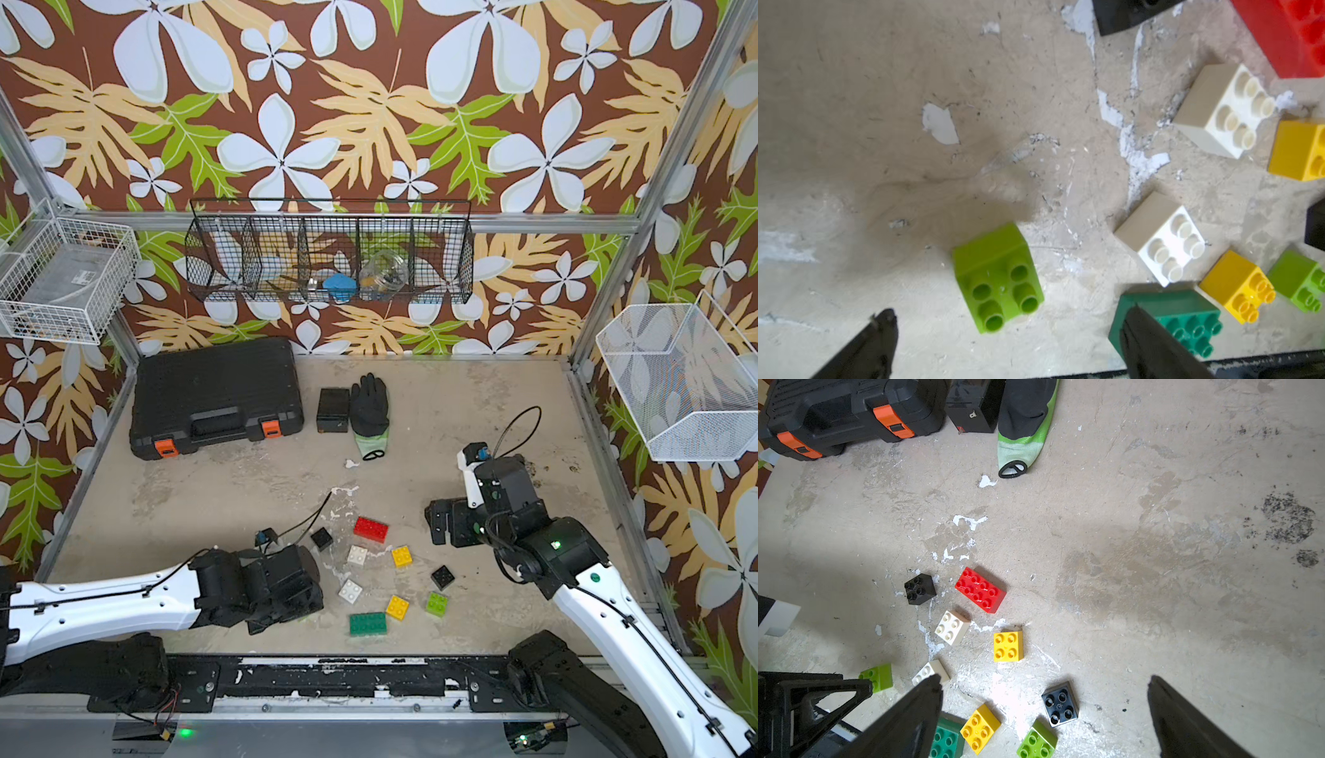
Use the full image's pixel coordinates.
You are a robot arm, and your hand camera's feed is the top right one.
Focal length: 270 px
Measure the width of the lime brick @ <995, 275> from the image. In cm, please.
3.1 cm wide.
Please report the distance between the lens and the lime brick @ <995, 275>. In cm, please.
It's roughly 10.8 cm from the lens.
